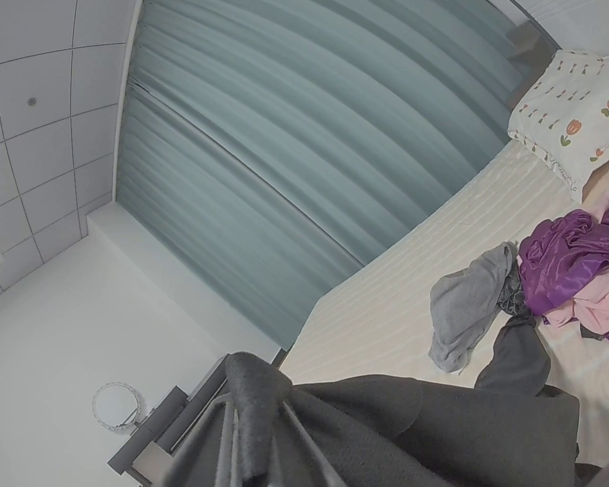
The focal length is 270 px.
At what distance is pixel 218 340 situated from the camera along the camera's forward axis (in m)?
2.705

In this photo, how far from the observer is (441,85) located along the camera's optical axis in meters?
1.268

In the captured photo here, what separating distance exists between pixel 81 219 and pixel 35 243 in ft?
2.094

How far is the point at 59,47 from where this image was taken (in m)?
1.097

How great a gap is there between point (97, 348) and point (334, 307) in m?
2.544

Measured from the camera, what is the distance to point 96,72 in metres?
1.535

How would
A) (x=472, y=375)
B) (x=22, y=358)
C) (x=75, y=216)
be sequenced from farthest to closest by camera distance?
(x=75, y=216), (x=22, y=358), (x=472, y=375)

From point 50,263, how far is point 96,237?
2.208ft

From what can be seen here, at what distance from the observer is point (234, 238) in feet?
7.867

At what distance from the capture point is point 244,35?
143.2cm

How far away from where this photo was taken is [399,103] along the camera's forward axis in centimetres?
139.3

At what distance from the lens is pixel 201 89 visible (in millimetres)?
1727

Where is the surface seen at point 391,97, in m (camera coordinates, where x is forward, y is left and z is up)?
(1.394, -0.502, 0.792)

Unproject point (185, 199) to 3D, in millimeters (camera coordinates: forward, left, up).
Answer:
(2379, 1120, 439)

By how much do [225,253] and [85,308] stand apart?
1.781 meters

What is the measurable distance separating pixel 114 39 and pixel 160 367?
10.496 ft

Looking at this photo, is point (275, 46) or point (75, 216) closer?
point (275, 46)

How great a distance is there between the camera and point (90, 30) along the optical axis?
1.230m

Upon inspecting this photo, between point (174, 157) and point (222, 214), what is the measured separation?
2.233 feet

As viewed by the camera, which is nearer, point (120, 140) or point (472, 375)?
point (472, 375)

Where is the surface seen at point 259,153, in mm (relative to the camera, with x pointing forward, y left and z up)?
(1861, 307, 650)

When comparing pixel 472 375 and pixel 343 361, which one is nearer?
pixel 472 375

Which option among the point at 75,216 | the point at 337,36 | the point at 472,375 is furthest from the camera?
the point at 75,216
